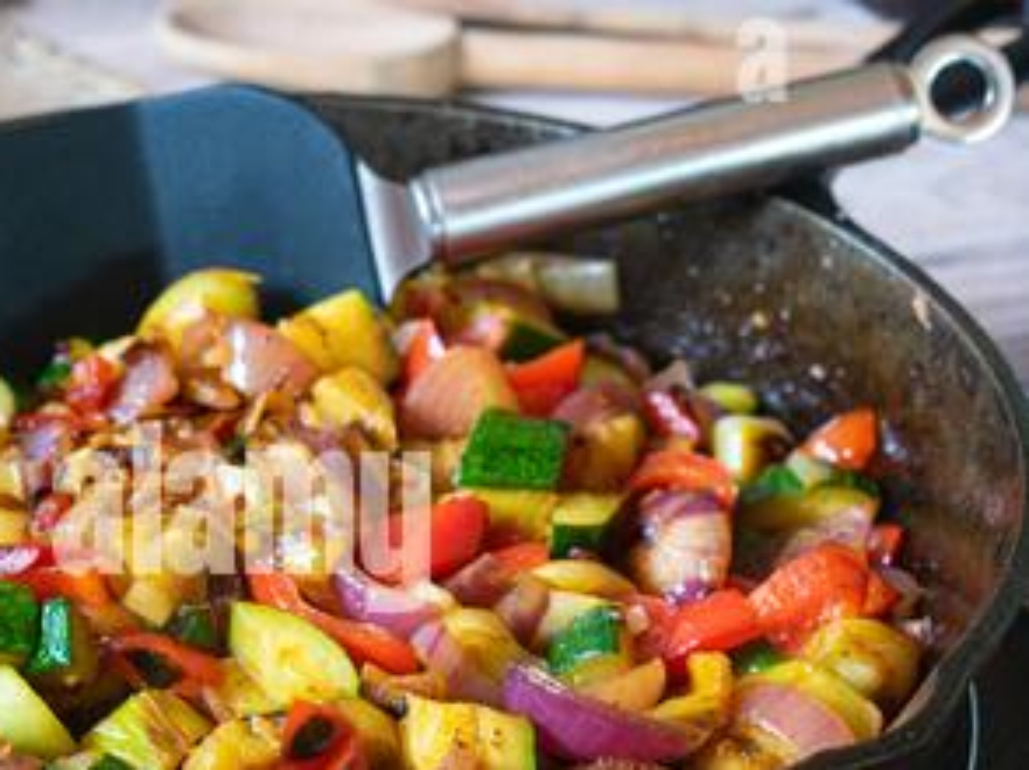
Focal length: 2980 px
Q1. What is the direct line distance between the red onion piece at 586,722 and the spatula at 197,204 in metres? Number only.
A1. 0.168

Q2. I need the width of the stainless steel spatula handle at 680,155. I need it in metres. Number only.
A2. 0.017

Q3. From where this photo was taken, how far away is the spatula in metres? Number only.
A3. 0.617

